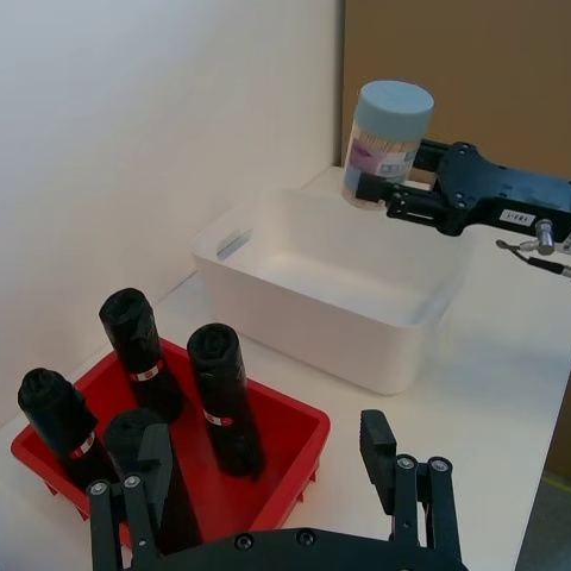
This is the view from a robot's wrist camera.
width of the smooth matt grey-blue lid = 4.8 cm
the large white plastic tub z distance from camera = 66.3 cm
the small white tag at pixel (522, 219) camera range = 32.6 cm
